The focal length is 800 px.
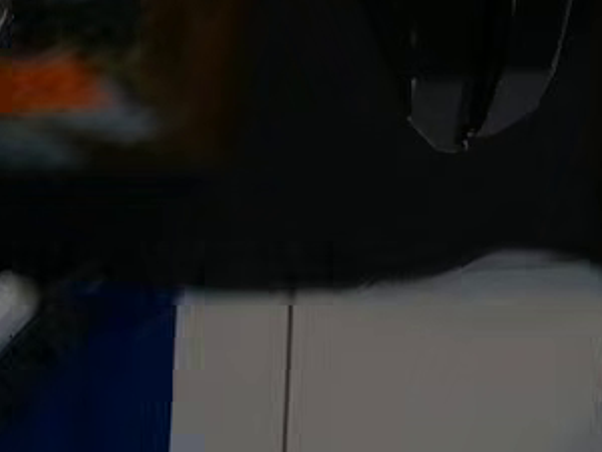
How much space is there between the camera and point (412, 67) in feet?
0.26

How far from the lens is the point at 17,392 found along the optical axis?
382 mm

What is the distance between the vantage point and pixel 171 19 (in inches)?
13.74

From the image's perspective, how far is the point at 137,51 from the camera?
0.33m

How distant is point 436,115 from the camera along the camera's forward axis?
0.285 feet

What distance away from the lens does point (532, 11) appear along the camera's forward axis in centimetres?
6.9
